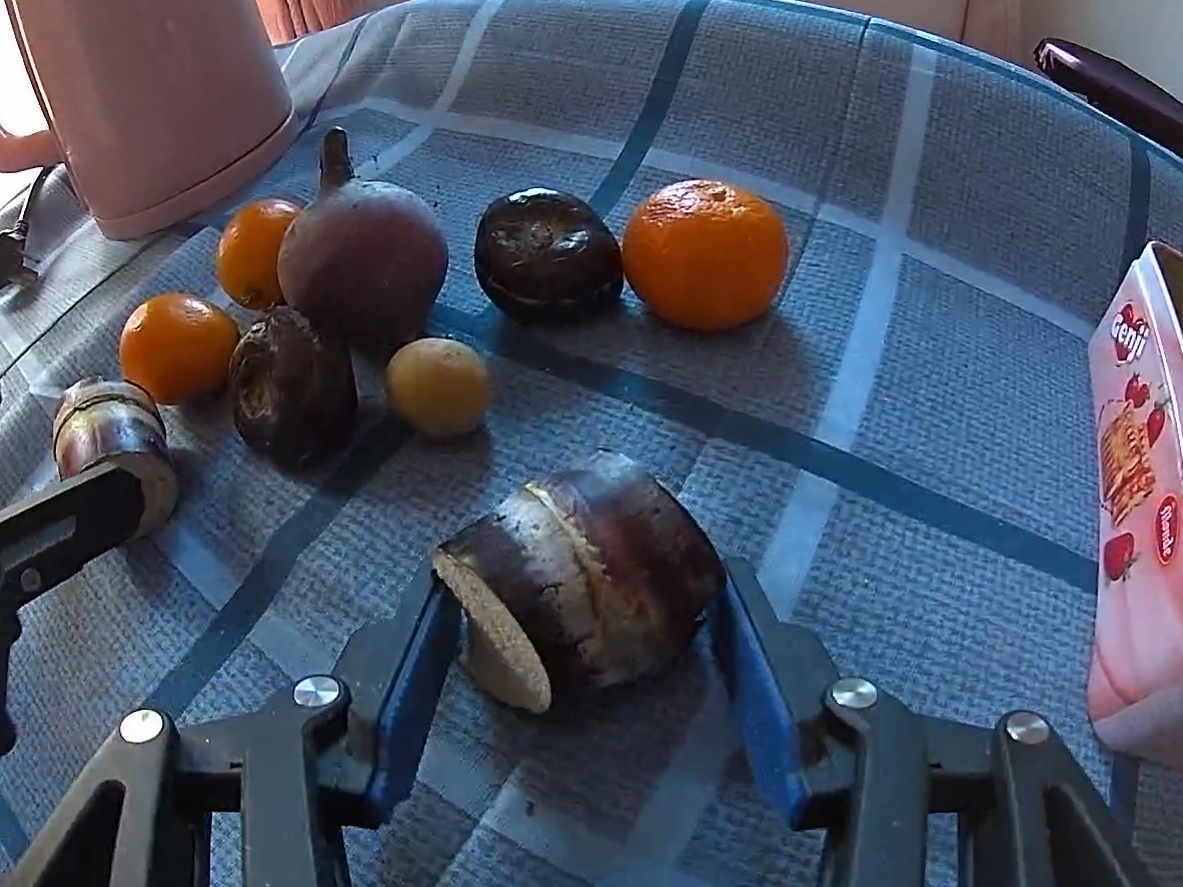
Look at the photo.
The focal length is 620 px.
Q: Not the length, the width: how wide is the small yellow-brown fruit near x=435, y=381?
A: 1.0 in
Q: how far away is the small yellow-brown fruit near x=435, y=381 from the pink kettle near x=141, y=34
A: 9.7 in
Q: which is deeper the pink kettle or the small yellow-brown fruit near x=435, y=381
A: the pink kettle
